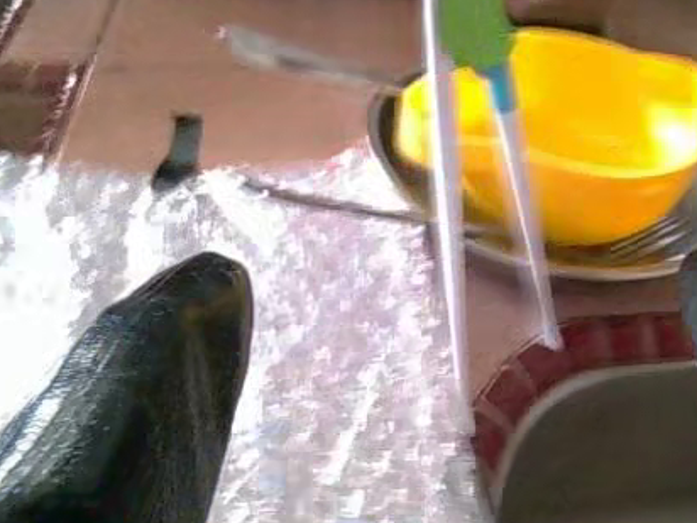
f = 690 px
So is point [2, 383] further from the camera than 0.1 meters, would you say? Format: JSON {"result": true}
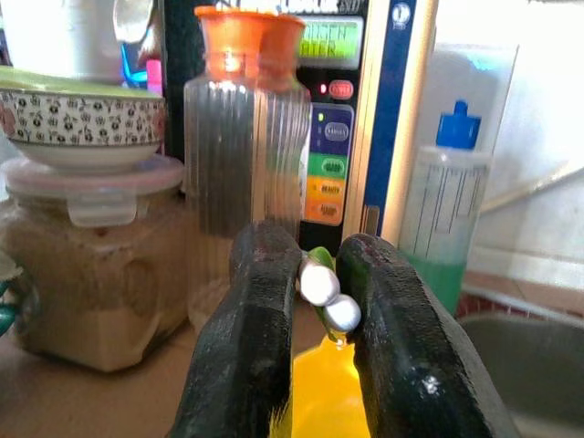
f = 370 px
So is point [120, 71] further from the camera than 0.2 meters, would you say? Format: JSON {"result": true}
